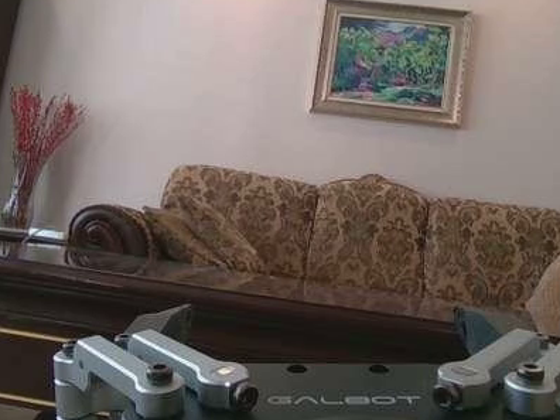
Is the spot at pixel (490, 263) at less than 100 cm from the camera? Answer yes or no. No
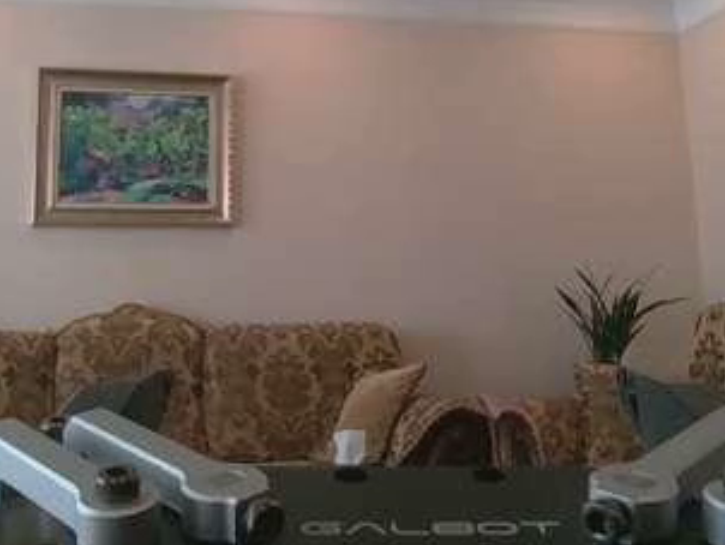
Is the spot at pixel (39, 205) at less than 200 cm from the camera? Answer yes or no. No
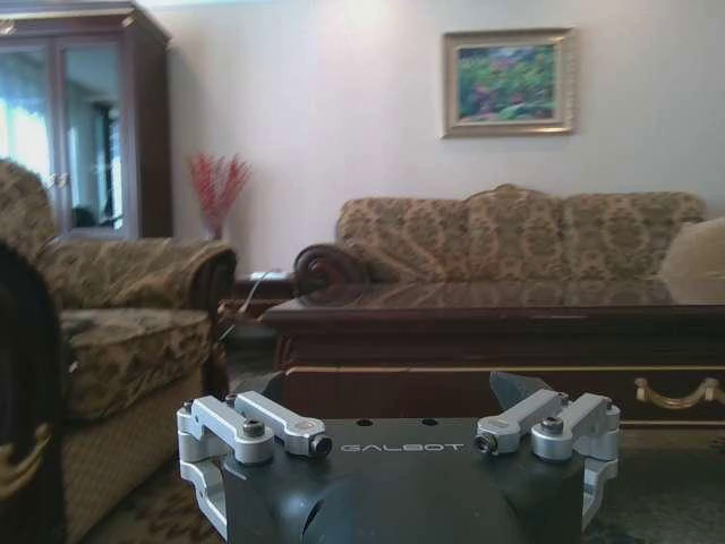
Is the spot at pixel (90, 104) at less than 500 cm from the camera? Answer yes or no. Yes
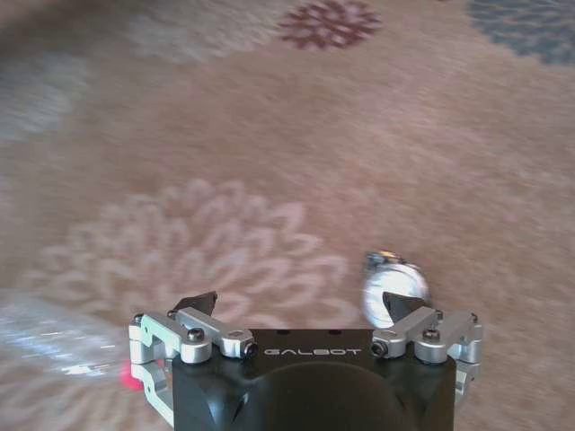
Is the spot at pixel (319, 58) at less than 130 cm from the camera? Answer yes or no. Yes
